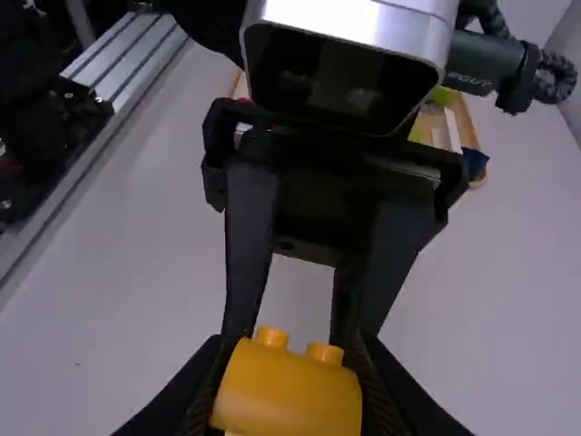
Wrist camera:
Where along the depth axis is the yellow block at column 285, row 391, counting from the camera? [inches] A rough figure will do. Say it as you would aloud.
Three inches
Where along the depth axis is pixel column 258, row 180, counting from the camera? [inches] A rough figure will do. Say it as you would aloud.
Five inches
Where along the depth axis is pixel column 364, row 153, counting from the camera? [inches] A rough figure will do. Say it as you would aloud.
Five inches
